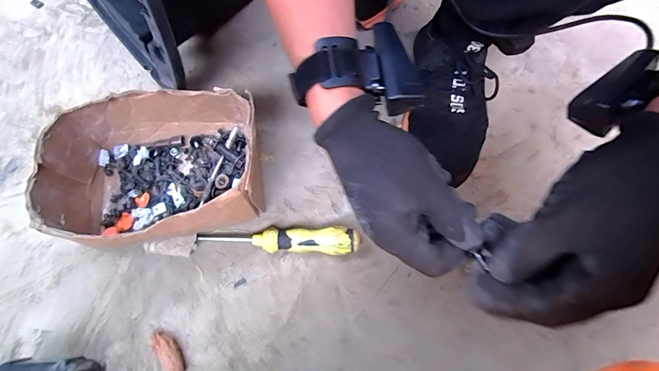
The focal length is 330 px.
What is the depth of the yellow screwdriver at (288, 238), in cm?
38.5
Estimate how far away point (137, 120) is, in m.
0.321
